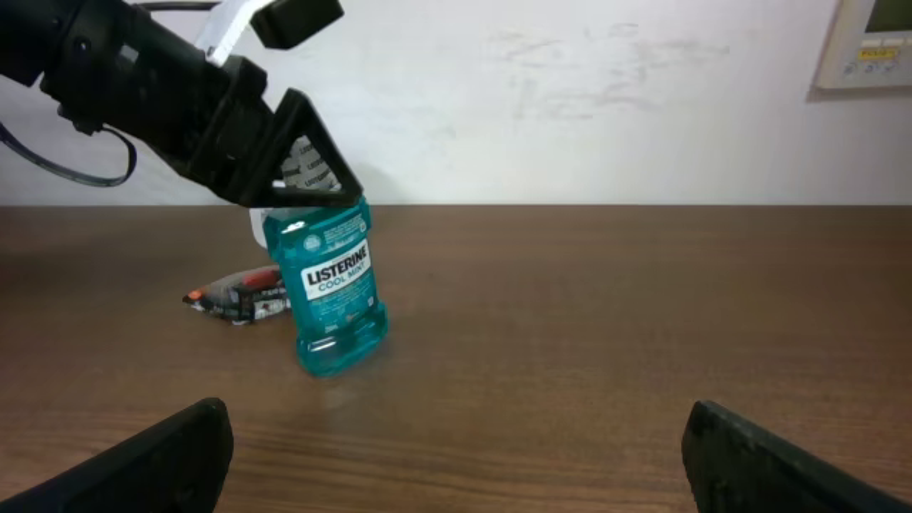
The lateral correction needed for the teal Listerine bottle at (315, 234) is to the left.
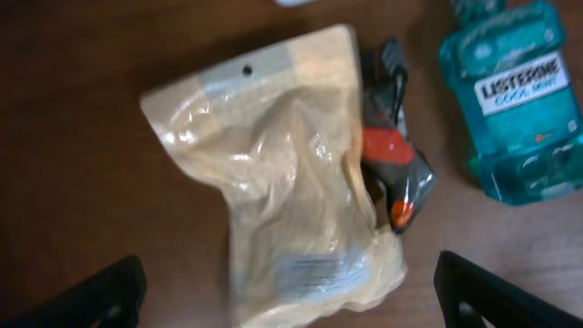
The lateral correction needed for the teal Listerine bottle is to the right.
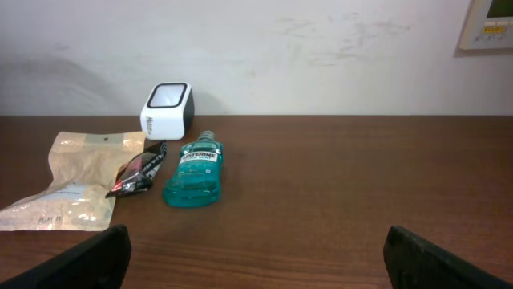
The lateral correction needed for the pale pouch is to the left.
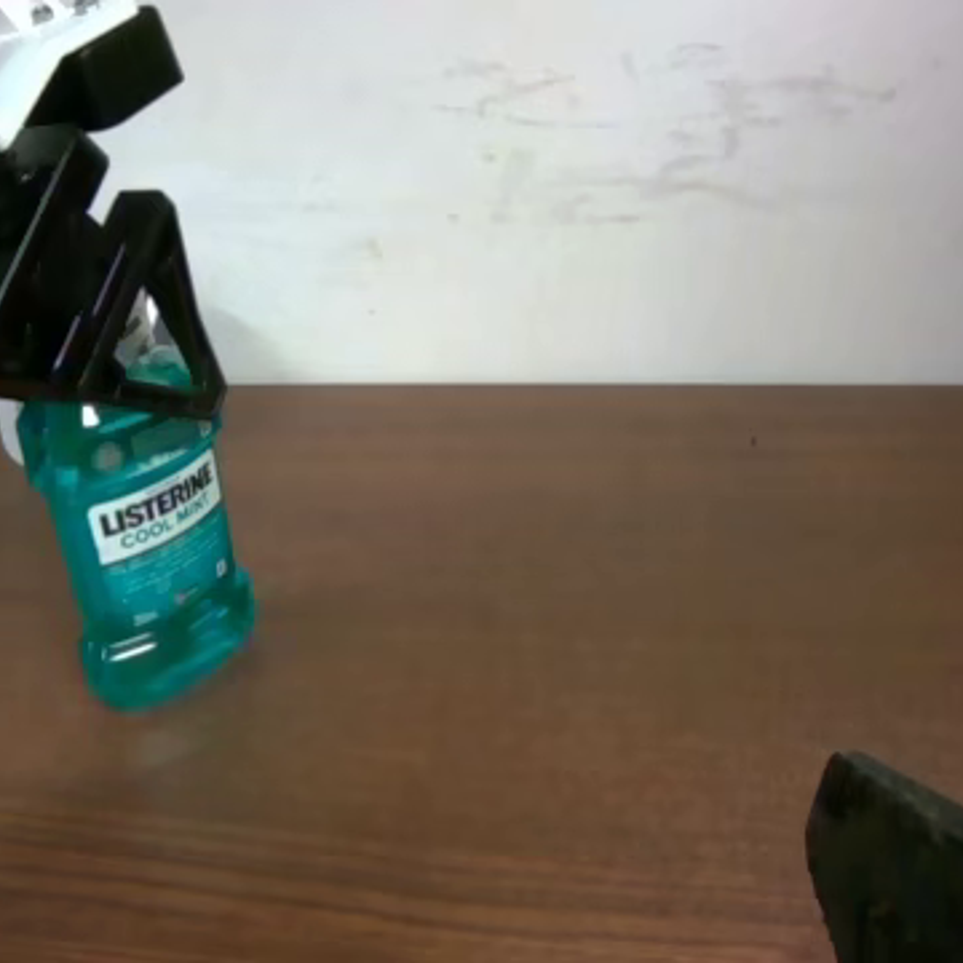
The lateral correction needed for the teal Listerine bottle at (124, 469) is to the left.
